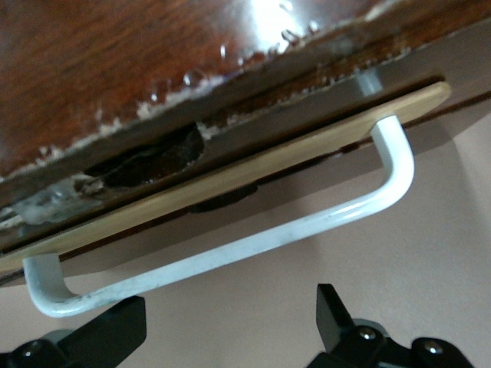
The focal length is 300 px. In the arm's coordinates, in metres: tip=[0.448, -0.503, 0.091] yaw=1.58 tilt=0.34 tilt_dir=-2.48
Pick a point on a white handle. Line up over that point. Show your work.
White handle: pixel (51, 297)
Going straight down, the gripper lands at: (261, 277)
Gap right in the picture ≈ -0.063 m
Gap up in the picture ≈ 0.010 m (measured in the arm's xy plane; from this camera angle, the point appears below the landing spot)
Picture right, in the arm's axes = (cos(yaw), sin(yaw)) = (cos(1.58), sin(1.58)) = (-0.009, 1.000)
Picture up, in the arm's axes = (-sin(yaw), cos(yaw)) = (-1.000, -0.009)
Move = gap right × picture right + gap up × picture up = -0.063 × (-0.009, 1.000) + 0.010 × (-1.000, -0.009) = (-0.009, -0.063) m
Target = tip + move = (0.448, -0.503) + (-0.009, -0.063) = (0.439, -0.566) m
Distance to move = √((-0.009)² + (-0.063)²) = 0.064 m
Already lined up (within 0.02 m)? 0.064 ≥ 0.02, so no
